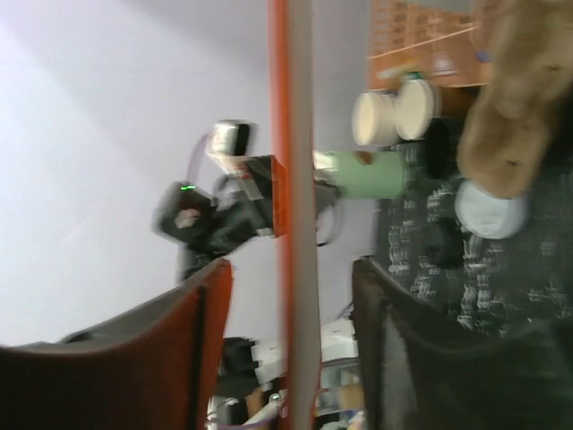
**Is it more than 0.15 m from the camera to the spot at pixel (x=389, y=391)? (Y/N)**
N

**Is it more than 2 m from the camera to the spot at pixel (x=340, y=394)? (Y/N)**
N

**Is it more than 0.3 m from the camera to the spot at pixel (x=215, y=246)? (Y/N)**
Y

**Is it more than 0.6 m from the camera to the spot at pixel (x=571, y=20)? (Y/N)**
N

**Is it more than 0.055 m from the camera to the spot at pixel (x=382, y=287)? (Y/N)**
Y

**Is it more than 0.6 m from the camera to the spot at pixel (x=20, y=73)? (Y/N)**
Y

